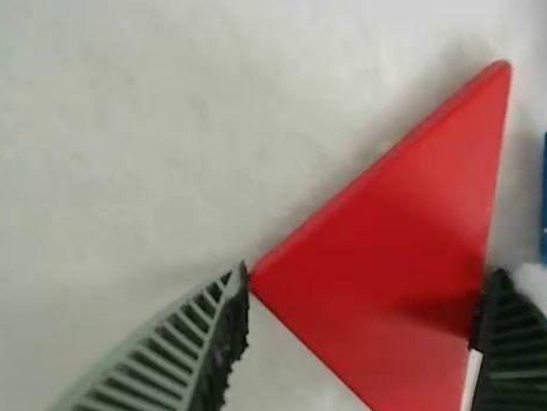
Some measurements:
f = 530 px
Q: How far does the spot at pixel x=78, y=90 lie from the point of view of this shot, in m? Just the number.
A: 0.112
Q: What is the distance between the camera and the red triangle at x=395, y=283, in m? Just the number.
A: 0.114
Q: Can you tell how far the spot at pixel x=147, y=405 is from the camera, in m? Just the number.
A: 0.085
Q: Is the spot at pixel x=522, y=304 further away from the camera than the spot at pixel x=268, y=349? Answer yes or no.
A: no
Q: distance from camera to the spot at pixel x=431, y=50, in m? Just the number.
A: 0.104
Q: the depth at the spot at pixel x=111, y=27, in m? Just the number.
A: 0.108
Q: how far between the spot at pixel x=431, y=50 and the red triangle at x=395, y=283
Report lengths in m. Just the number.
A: 0.049
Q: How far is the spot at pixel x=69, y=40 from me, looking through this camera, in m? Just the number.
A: 0.109
